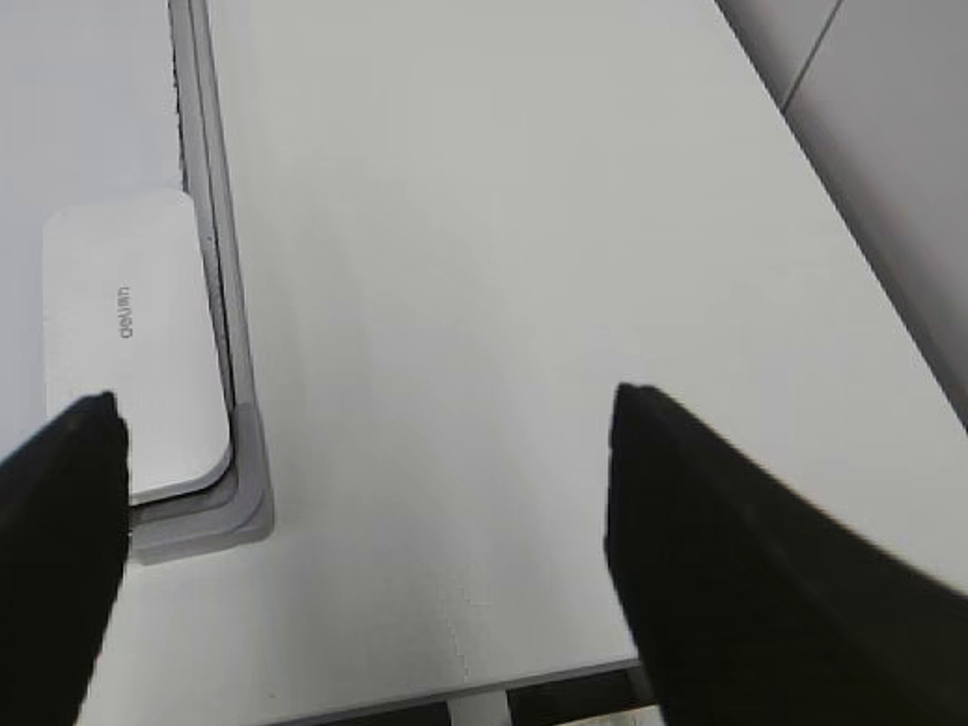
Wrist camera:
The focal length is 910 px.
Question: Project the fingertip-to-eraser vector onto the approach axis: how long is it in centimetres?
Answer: Approx. 21.5 centimeters

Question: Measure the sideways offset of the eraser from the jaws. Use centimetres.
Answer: Left by 8.7 centimeters

